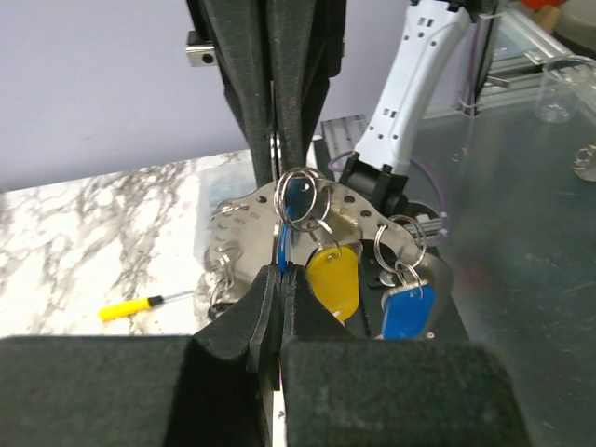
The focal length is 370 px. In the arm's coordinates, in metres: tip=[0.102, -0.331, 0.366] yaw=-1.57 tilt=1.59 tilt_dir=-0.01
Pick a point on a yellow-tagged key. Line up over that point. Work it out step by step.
Yellow-tagged key: pixel (331, 269)
Where the gripper would land: (284, 274)
Error right in the image ~ 0.020 m
Error up in the image ~ -0.002 m
Image right, in the arm's axes = (cos(yaw), sin(yaw)) = (cos(-1.57), sin(-1.57)) = (0.001, -1.000)
Image up, in the arm's axes = (-sin(yaw), cos(yaw)) = (1.000, 0.001)
Move = error right * image right + error up * image up = 0.020 * (0.001, -1.000) + (-0.002) * (1.000, 0.001) = (-0.002, -0.020) m
Goal = tip + move = (0.102, -0.331) + (-0.002, -0.020) = (0.100, -0.351) m
Distance to move = sqrt((-0.002)**2 + (-0.020)**2) = 0.02010 m
Lined up before the move (within 0.02 m)? 0.02010 >= 0.02, so no
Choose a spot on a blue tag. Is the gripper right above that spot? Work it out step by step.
Blue tag: pixel (406, 307)
Where the gripper would land: (284, 274)
Error right in the image ~ 0.050 m
Error up in the image ~ -0.005 m
Image right, in the arm's axes = (cos(yaw), sin(yaw)) = (cos(-1.57), sin(-1.57)) = (0.001, -1.000)
Image up, in the arm's axes = (-sin(yaw), cos(yaw)) = (1.000, 0.001)
Move = error right * image right + error up * image up = 0.050 * (0.001, -1.000) + (-0.005) * (1.000, 0.001) = (-0.005, -0.050) m
Goal = tip + move = (0.102, -0.331) + (-0.005, -0.050) = (0.097, -0.381) m
Distance to move = sqrt((-0.005)**2 + (-0.050)**2) = 0.050 m
Lined up (within 0.02 m)? 0.050 >= 0.02, so no
